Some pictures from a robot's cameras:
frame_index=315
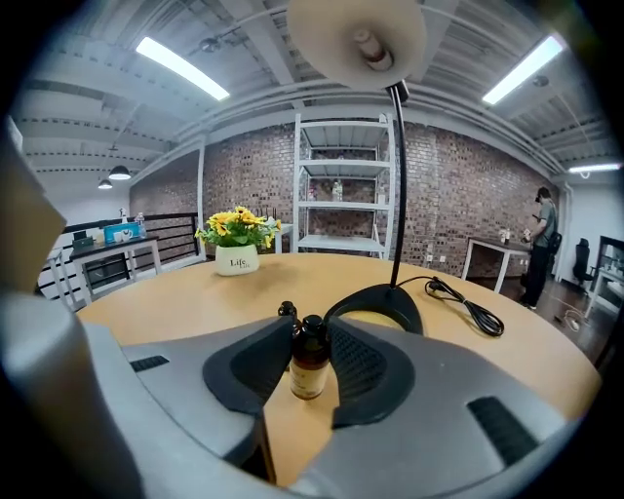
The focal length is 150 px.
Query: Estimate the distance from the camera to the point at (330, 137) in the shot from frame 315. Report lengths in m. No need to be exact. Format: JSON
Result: {"estimate_m": 1.6}
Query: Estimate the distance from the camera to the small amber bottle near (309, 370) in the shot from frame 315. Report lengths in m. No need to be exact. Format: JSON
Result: {"estimate_m": 0.1}
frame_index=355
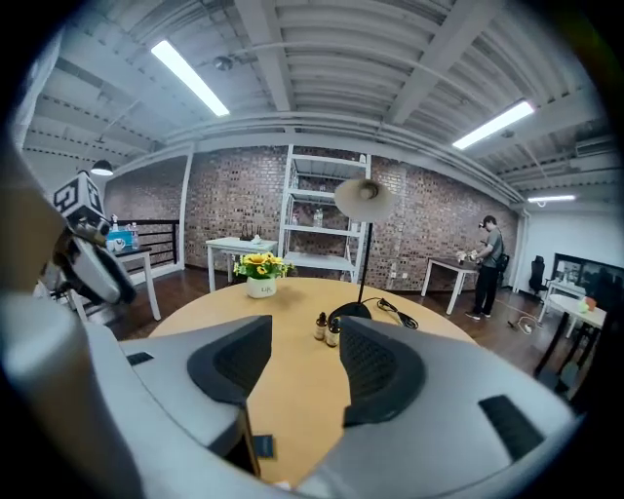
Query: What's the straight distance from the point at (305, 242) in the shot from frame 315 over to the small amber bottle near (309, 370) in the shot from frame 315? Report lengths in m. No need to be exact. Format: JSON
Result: {"estimate_m": 1.5}
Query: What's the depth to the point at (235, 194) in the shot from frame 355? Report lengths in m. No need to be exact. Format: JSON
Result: {"estimate_m": 2.4}
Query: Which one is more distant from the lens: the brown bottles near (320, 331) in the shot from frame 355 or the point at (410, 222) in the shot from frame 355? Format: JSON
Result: {"estimate": "point at (410, 222) in the shot from frame 355"}
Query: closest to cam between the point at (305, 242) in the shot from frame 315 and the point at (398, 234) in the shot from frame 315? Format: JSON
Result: {"estimate": "point at (398, 234) in the shot from frame 315"}
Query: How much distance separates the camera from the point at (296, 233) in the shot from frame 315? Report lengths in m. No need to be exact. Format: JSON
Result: {"estimate_m": 1.5}
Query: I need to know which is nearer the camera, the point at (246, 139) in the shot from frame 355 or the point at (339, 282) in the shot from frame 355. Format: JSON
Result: {"estimate": "point at (339, 282) in the shot from frame 355"}
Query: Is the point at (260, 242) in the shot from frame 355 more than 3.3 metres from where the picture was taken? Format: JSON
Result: {"estimate": false}
